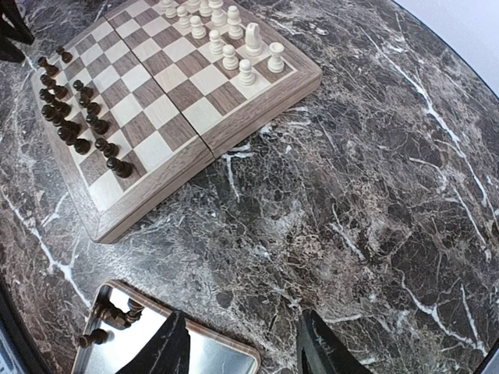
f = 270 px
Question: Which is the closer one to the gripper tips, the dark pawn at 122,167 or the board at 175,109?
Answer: That would be the dark pawn.

